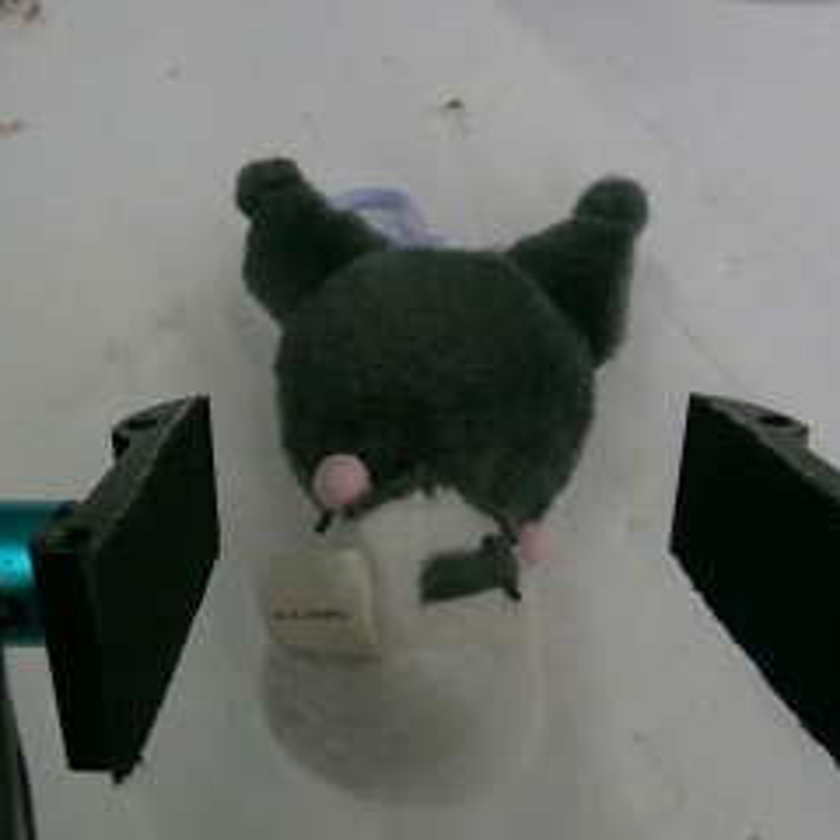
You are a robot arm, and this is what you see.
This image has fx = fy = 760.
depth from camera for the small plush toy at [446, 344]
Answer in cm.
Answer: 13.0 cm
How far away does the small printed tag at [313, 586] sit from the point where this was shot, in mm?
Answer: 110 mm
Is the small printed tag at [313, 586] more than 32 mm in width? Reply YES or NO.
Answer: NO
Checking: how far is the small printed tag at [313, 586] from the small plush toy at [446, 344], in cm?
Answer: 4.7 cm
